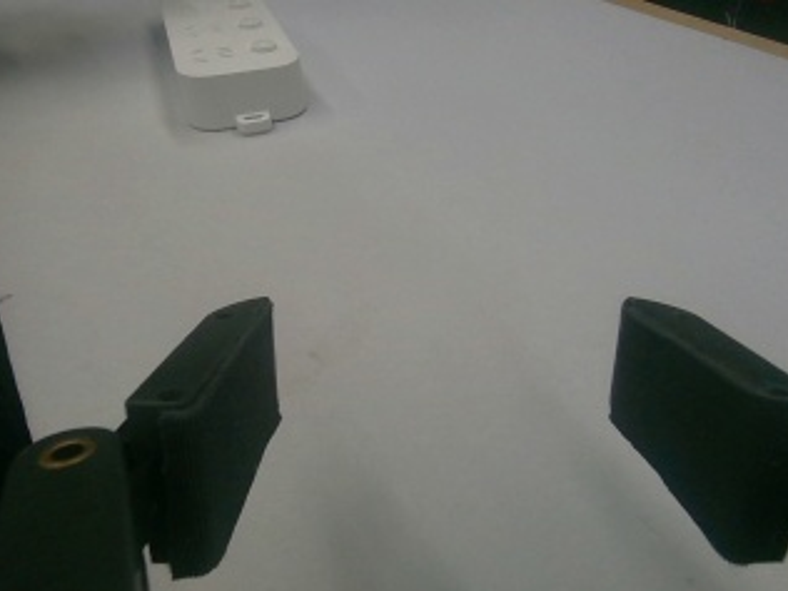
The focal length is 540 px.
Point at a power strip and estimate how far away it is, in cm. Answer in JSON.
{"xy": [233, 48], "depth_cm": 30.9}
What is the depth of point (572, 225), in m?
0.244
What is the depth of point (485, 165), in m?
0.281
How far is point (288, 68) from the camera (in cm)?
29.5
